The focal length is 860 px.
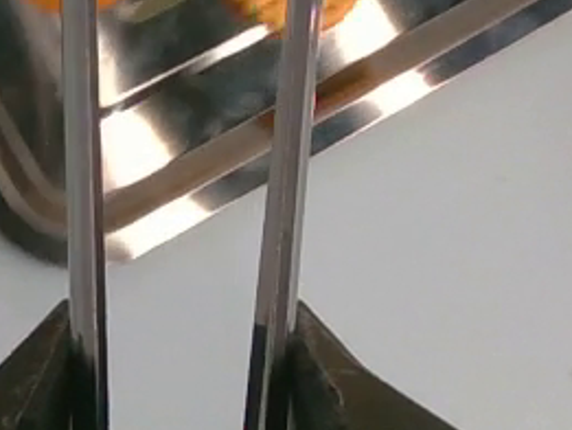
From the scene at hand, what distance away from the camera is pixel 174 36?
0.267 m

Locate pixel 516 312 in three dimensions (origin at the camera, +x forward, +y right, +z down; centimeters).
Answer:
(31.3, 8.1, 3.5)

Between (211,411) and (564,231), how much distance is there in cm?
14.1

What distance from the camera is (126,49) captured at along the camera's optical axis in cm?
26.3

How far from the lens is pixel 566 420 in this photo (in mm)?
323

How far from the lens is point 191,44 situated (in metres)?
0.269

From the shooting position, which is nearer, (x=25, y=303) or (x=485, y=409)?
(x=25, y=303)

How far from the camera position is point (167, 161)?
27.0 cm

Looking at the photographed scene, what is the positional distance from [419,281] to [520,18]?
9.4 centimetres

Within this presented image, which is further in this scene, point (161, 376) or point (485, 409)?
point (485, 409)

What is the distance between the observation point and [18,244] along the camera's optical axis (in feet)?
0.818

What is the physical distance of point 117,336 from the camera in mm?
270

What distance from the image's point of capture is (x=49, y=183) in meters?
0.257

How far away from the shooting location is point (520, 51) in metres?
0.305

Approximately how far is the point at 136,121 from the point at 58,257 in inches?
1.93

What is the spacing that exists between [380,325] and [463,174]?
0.059 meters

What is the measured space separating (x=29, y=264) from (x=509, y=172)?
166 millimetres

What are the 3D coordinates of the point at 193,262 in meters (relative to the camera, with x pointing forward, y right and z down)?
(0.275, -0.030, 0.015)

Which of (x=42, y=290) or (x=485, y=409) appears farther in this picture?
(x=485, y=409)

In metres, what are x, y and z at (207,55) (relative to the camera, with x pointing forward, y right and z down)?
(0.271, -0.025, -0.050)

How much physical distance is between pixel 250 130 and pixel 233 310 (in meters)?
0.059
